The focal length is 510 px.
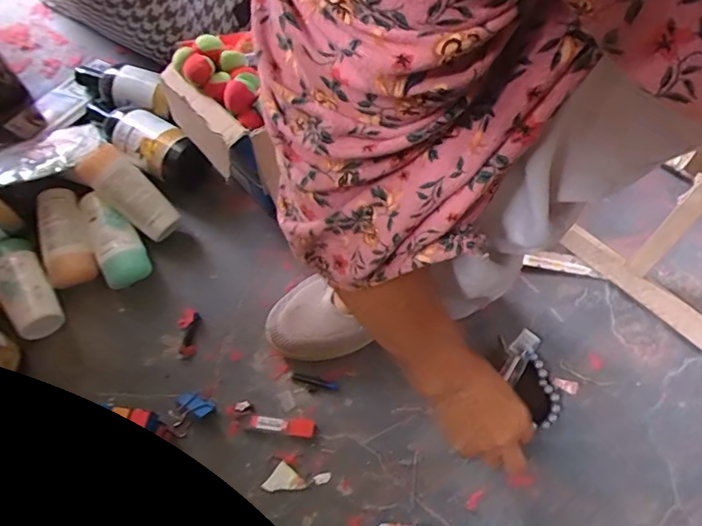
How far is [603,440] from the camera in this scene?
0.493m

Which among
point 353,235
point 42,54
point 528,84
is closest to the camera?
point 528,84

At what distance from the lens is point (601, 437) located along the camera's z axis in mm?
494

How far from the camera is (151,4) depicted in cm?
58.0

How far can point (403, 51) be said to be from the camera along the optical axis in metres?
0.160

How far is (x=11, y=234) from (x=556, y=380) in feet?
1.960

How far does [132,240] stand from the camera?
56.7cm

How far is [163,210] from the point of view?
0.568m

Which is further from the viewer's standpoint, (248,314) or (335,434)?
(248,314)

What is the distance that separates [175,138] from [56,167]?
0.124m

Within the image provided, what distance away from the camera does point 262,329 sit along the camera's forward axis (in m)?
0.550

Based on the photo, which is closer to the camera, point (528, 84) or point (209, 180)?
point (528, 84)

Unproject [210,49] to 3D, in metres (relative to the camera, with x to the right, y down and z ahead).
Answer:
(-0.143, -0.218, 0.526)

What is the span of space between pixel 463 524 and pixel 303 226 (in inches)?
13.31

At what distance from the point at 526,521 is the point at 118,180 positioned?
1.755ft

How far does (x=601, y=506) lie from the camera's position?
0.464 metres

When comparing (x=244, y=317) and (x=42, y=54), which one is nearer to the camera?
(x=244, y=317)

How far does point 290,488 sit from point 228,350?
0.148 m

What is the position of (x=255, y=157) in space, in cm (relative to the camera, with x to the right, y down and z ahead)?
(-9.8, -11.0, 53.5)

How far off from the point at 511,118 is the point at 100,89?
63.7 centimetres

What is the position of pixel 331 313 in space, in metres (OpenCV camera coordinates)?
(-0.018, 0.049, 0.505)

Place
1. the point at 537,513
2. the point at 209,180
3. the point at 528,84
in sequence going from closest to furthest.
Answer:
the point at 528,84, the point at 537,513, the point at 209,180

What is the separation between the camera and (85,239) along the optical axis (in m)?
0.565
